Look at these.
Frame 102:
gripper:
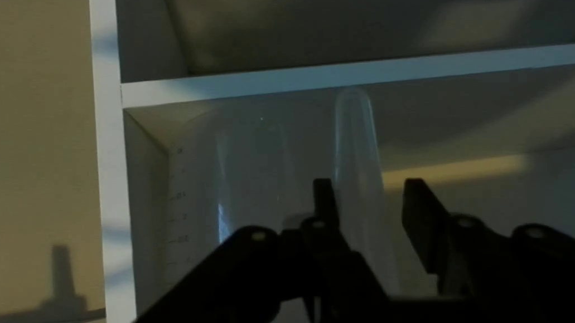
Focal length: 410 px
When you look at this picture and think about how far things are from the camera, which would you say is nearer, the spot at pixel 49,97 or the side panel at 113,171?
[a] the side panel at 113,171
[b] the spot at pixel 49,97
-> [a]
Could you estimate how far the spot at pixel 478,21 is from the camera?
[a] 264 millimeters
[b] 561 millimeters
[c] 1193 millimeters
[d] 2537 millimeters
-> [b]
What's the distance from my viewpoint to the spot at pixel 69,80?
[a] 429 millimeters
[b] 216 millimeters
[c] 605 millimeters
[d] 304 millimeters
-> [c]
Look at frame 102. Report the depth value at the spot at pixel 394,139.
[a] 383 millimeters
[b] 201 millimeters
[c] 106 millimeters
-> [a]
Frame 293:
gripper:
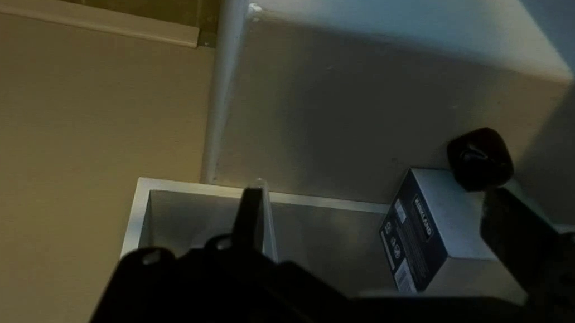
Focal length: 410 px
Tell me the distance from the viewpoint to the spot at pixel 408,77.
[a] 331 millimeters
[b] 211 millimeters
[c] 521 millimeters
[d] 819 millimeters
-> [a]
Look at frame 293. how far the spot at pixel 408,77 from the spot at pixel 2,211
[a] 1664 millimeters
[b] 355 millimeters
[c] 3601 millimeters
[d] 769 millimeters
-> [d]
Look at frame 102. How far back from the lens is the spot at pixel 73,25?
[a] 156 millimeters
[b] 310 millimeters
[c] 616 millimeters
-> [c]
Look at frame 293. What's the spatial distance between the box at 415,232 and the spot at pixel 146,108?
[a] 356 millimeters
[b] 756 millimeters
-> [b]
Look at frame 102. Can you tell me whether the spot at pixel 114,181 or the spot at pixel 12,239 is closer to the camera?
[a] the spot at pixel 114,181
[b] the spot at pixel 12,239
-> [a]
